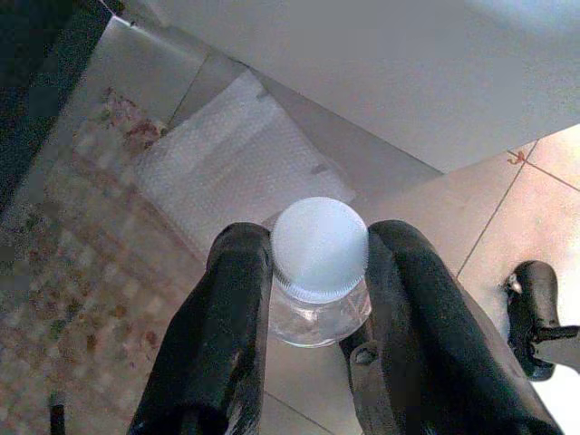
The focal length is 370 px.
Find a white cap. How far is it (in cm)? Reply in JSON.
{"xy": [319, 235], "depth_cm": 9.8}
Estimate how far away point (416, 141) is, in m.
0.557
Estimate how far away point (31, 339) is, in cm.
69.1
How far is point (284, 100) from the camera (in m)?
0.649
